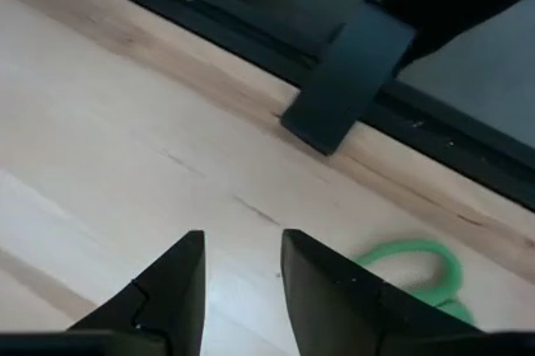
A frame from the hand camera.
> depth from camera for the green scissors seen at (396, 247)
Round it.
Approx. 7 inches.
